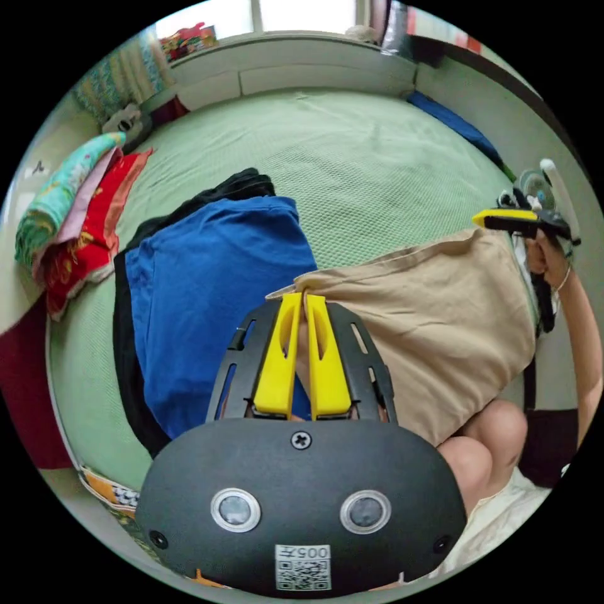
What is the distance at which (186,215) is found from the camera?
24.1 centimetres

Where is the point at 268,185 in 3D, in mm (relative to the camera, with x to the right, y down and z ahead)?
(-64, -211, 266)

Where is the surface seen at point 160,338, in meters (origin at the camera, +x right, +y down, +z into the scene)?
(-0.198, 0.044, 0.191)

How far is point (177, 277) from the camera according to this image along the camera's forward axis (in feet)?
0.690

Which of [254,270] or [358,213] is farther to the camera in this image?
[358,213]

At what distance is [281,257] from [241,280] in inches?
2.57

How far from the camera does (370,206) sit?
0.331m

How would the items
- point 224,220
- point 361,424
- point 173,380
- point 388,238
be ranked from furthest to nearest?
point 388,238 → point 224,220 → point 173,380 → point 361,424

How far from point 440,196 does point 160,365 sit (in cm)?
71.9

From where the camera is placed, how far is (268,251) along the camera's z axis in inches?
9.54

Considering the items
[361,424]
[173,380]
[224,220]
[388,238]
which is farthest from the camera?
[388,238]

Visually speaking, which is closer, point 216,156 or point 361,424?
point 361,424

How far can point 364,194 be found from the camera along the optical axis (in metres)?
0.336

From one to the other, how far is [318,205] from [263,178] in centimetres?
11.8

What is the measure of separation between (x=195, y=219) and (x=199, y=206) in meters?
0.035

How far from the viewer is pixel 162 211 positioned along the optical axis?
1.082ft

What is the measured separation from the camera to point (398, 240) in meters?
0.316

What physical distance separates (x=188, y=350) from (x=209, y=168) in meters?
0.494

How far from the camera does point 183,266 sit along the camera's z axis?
215 millimetres

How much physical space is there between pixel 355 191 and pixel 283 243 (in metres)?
0.235

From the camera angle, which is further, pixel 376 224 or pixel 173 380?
pixel 376 224

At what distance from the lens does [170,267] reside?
21.2 cm

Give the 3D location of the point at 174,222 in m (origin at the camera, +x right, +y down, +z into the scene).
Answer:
(-0.230, -0.147, 0.239)
